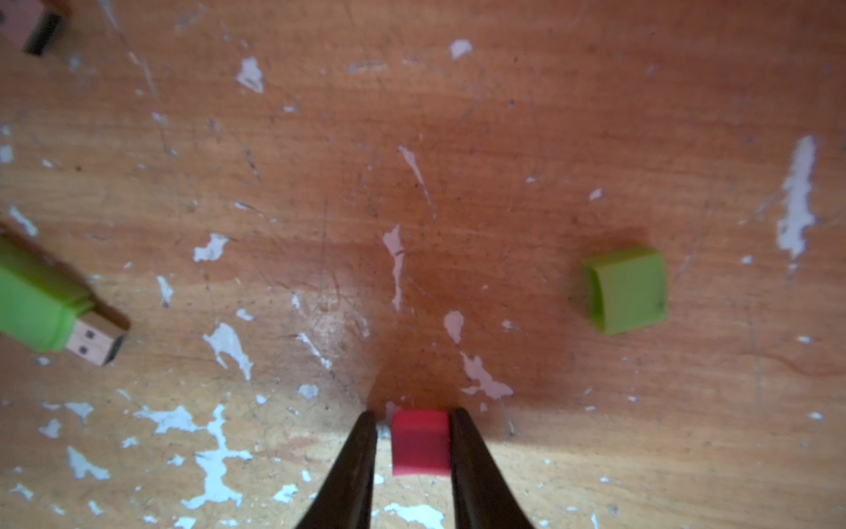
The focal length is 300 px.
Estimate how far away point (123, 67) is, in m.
0.073
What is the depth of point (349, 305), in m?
0.088
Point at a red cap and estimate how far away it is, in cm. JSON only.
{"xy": [421, 442], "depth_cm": 9.1}
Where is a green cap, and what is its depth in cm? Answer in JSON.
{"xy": [627, 291], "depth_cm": 7.4}
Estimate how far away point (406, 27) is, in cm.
6.8
